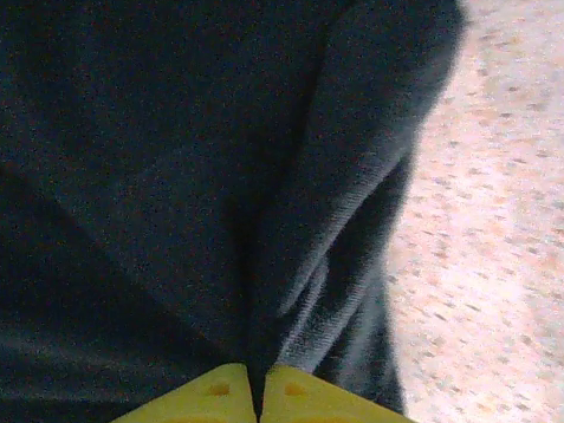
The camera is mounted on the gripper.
Is the surface at (347, 280) out past 30 centimeters from the camera?
(a) Yes
(b) No
(b)
How far off is the surface at (446, 409) from whoever took this picture?
(a) 17.3 centimeters
(b) 12.1 centimeters
(a)
What depth would a depth sensor at the camera report for the surface at (205, 88)?
(a) 17.2 centimeters
(b) 35.0 centimeters
(a)
From this vantage point, how far off is the surface at (496, 220)?
(a) 57.6 centimeters
(b) 16.9 centimeters
(c) 25.4 centimeters
(d) 38.2 centimeters
(b)
